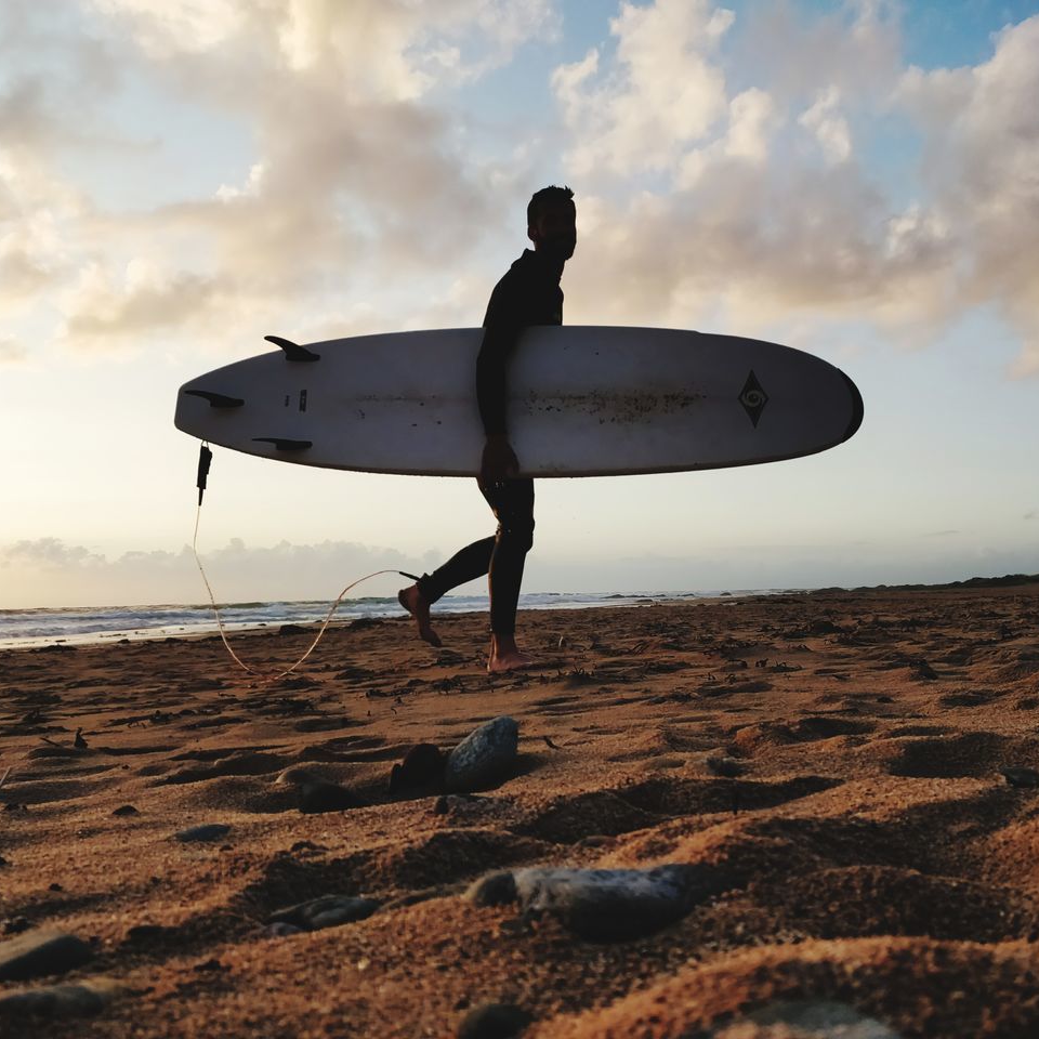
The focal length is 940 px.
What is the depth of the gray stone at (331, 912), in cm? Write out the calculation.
Edge pixels: (268, 923), (379, 901)
True span: about 16.5 cm
Apparent span = sqrt((379 - 268)^2 + (923 - 901)^2) = 113 px
Distance from the camera = focal length * true span / apparent span = 940 * 16.5 / 113 = 137.3 cm
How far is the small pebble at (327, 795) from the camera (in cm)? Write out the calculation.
Edge pixels: (297, 806), (363, 799)
True span: about 15.6 cm
Apparent span = sqrt((363 - 297)^2 + (806 - 799)^2) = 66 px
Distance from the camera = focal length * true span / apparent span = 940 * 15.6 / 66 = 222.2 cm
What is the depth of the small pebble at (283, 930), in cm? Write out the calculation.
Edge pixels: (262, 933), (305, 931)
True span: about 6.1 cm
Apparent span = sqrt((305 - 262)^2 + (933 - 931)^2) = 43 px
Distance from the camera = focal length * true span / apparent span = 940 * 6.1 / 43 = 133.3 cm
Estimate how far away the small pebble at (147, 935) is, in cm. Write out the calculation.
Edge pixels: (125, 934), (175, 933)
True span: about 7.0 cm
Apparent span = sqrt((175 - 125)^2 + (934 - 933)^2) = 50 px
Distance from the camera = focal length * true span / apparent span = 940 * 7.0 / 50 = 131.6 cm
